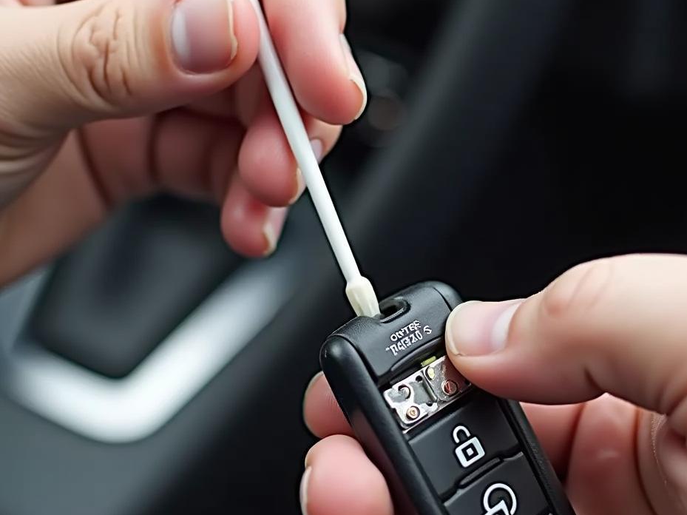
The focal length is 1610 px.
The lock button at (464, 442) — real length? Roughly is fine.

~0.02 m

